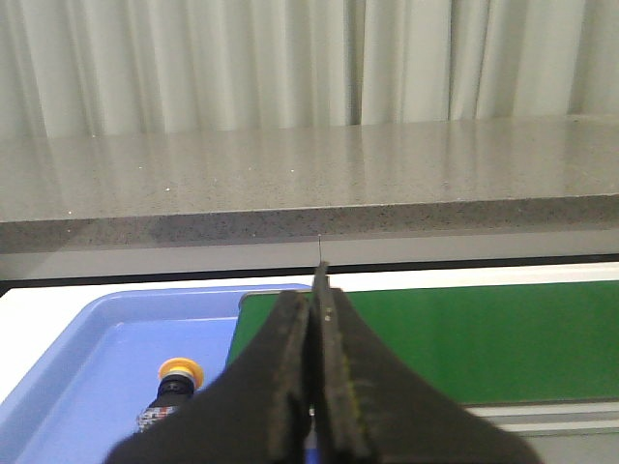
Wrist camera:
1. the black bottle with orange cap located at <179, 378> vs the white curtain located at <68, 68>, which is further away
white curtain
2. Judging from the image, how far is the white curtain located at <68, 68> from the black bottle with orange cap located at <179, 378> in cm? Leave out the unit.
102.0
